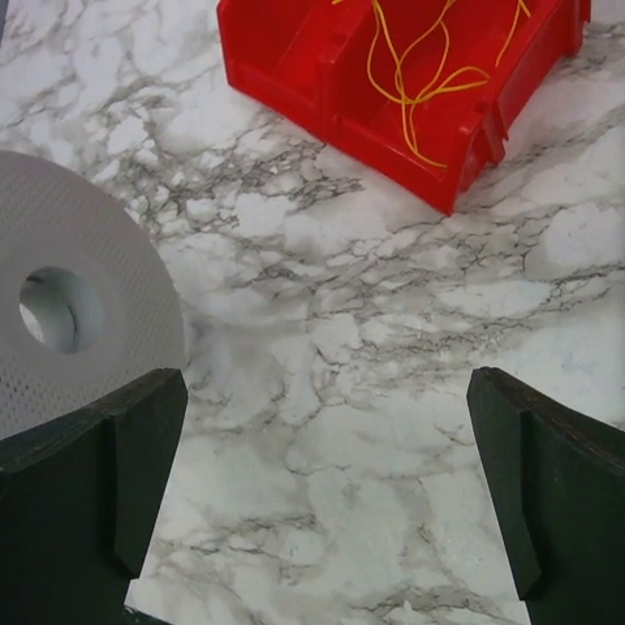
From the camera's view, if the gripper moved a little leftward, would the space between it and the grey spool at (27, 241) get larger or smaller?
Smaller.
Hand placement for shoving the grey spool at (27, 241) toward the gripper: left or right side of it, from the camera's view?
Left.
